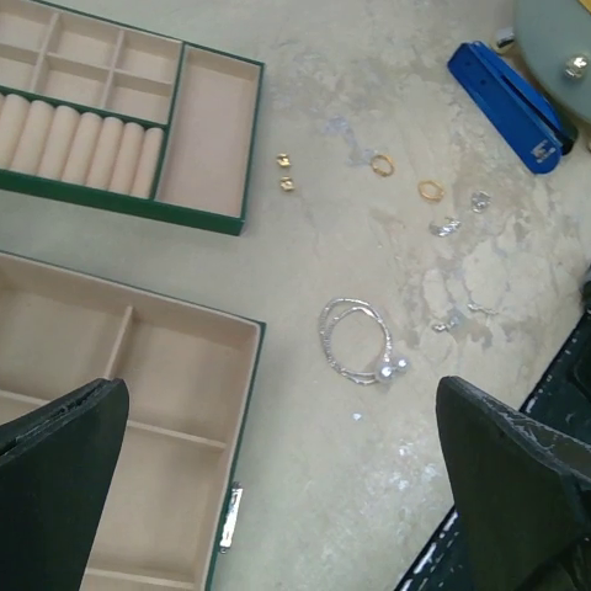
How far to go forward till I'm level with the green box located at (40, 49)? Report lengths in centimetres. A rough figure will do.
32 centimetres
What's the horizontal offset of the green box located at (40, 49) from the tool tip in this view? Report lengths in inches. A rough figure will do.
left by 8 inches
